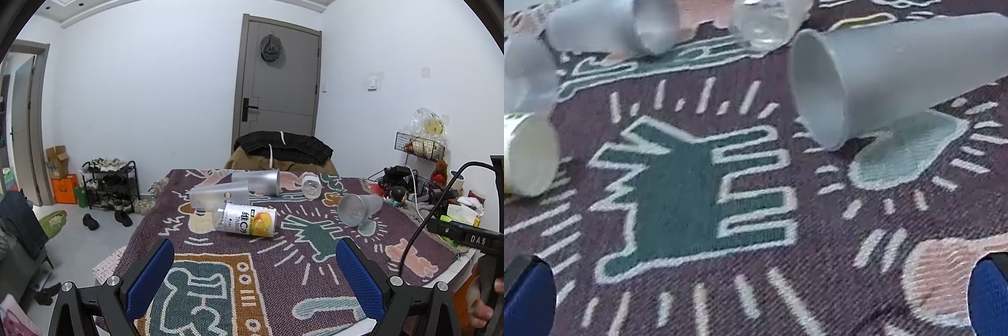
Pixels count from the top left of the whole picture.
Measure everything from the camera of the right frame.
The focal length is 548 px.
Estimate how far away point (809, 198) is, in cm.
35.6
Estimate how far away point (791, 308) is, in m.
0.282
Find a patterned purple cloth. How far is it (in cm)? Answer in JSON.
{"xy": [753, 298], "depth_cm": 29.2}
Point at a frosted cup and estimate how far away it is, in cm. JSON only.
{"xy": [904, 72], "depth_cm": 36.7}
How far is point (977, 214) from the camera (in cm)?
31.2
